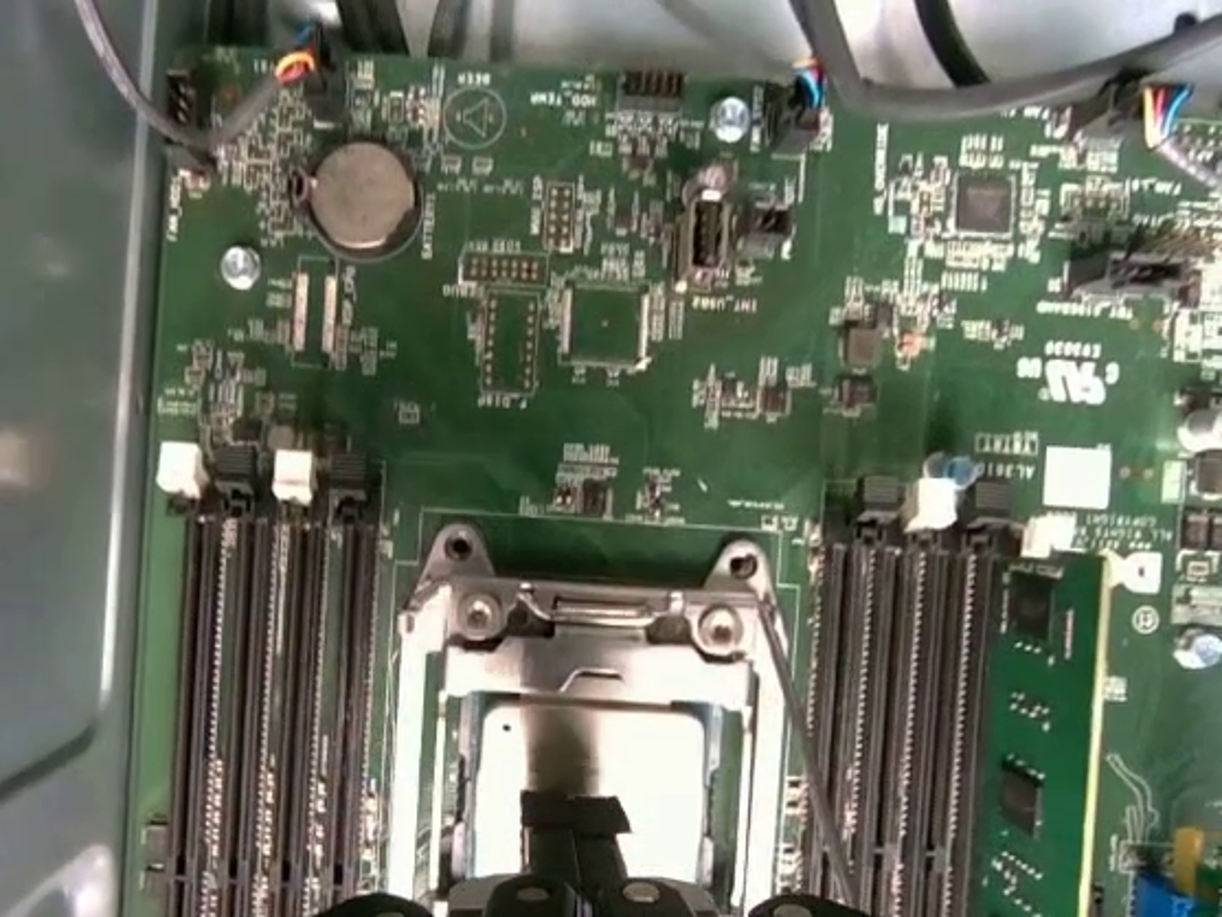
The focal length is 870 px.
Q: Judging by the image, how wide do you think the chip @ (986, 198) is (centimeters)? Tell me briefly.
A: The width of the chip @ (986, 198) is 1.2 cm.
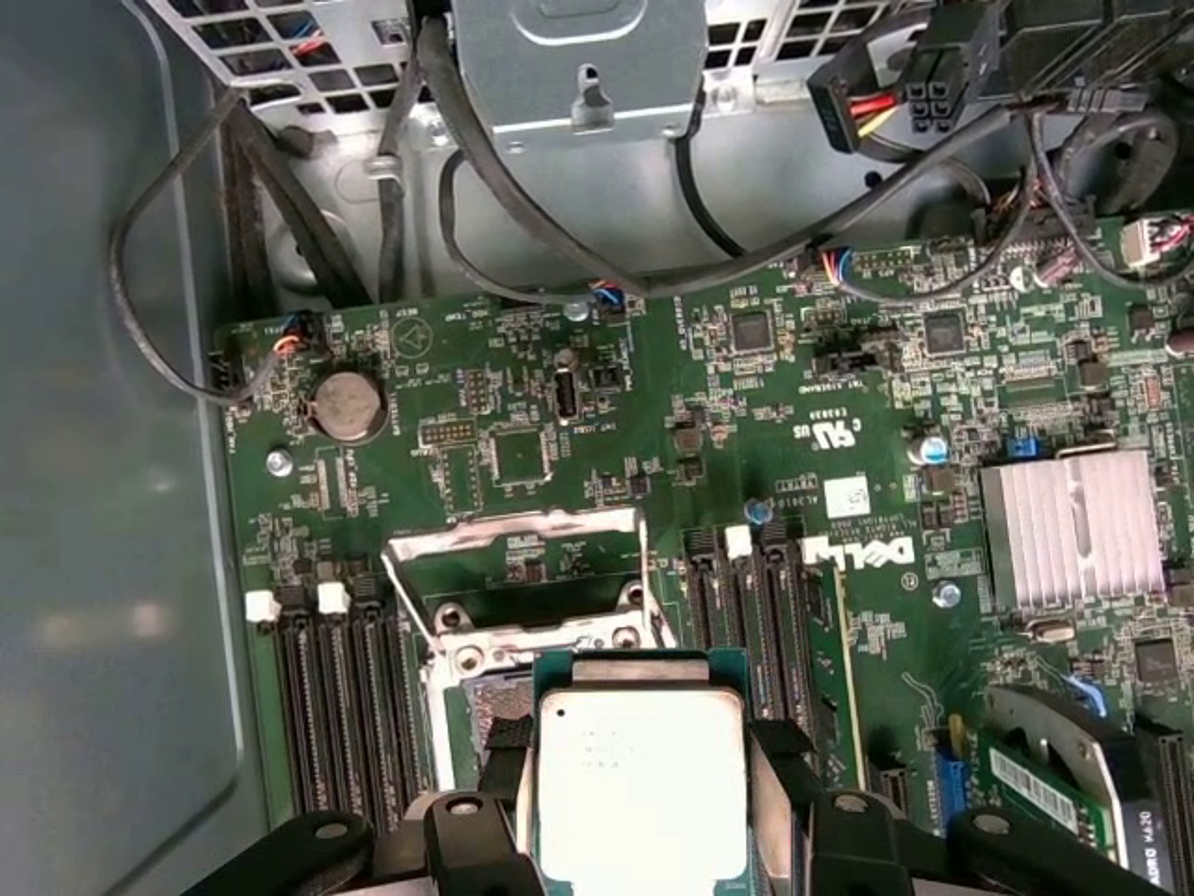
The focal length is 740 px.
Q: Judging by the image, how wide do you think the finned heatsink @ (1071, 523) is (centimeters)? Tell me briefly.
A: The width of the finned heatsink @ (1071, 523) is 4.7 cm.
